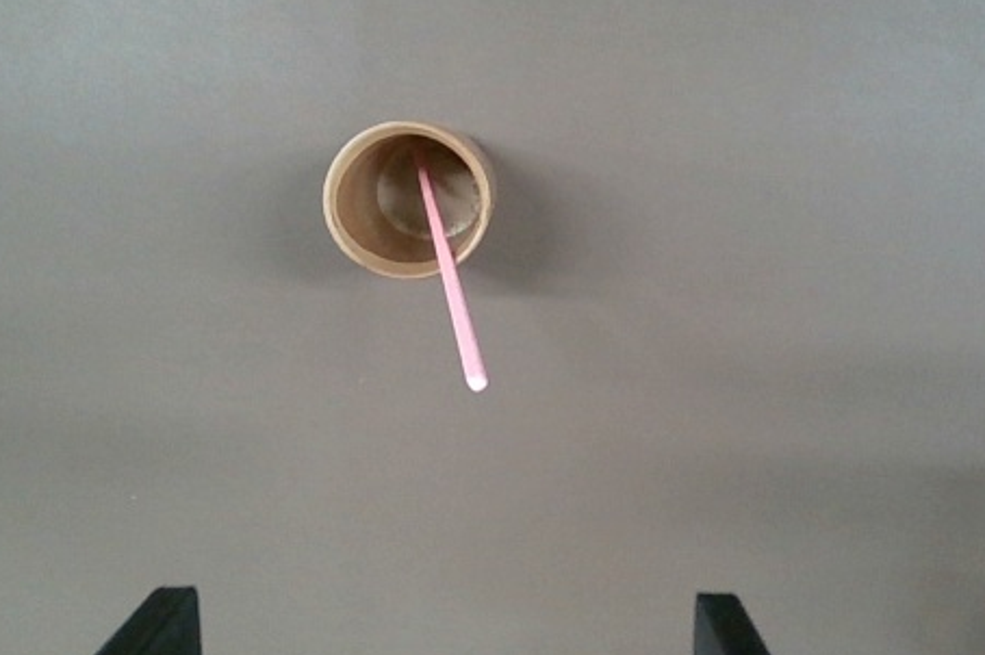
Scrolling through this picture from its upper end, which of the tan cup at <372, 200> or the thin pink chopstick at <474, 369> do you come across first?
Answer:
the tan cup
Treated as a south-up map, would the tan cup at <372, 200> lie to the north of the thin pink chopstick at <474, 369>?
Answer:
no
